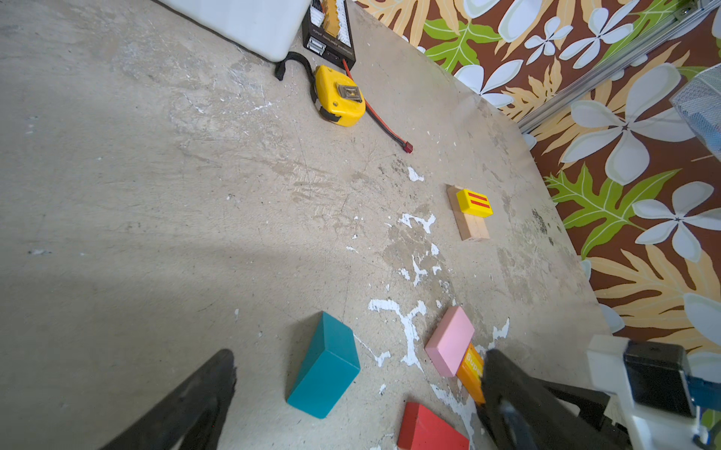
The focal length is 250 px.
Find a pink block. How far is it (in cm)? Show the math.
Location: (447, 345)
Edge pixels: (436, 368), (464, 312)
Span in pixels = √((464 − 436)² + (368 − 312)²) = 63 px
True span ≈ 6.2 cm
Distance = focal length × true span / span in pixels = 250 × 6.2 / 63 = 24.6 cm
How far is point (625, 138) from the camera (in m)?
0.621
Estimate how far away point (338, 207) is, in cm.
24.2
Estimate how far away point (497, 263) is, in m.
0.374
